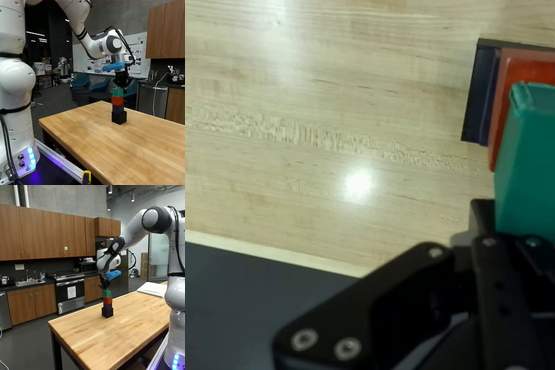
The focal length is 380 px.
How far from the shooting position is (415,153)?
1.159ft

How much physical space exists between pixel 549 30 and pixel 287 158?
10.61 inches

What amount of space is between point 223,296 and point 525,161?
82.54 inches

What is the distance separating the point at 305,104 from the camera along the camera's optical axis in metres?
0.37

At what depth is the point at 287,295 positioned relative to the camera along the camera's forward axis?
1.85 metres

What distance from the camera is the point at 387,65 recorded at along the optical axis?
32.7 centimetres

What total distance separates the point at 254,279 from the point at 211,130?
1589 mm

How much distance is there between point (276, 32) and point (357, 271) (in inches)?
10.09

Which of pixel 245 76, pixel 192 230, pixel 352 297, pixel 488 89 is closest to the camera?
pixel 352 297

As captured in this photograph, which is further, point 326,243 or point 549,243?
point 326,243

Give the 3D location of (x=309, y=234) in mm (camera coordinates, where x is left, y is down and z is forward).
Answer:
(66, 55, 432)

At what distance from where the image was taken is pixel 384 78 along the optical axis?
332mm

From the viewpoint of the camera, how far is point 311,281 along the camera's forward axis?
69.52 inches

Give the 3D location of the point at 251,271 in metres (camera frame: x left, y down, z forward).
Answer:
(0.545, 0.407, 1.855)

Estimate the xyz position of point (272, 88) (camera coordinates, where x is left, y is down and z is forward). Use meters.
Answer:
(0.090, -0.090, 0.370)

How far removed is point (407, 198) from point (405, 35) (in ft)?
0.50

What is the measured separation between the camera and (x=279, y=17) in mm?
338

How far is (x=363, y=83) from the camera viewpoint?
34.0cm

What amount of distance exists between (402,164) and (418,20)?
5.03 inches

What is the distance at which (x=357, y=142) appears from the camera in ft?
1.20

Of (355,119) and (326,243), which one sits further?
(326,243)

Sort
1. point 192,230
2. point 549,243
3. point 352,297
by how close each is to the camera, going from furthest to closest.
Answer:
point 192,230 → point 549,243 → point 352,297

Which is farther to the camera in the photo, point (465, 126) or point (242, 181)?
point (242, 181)
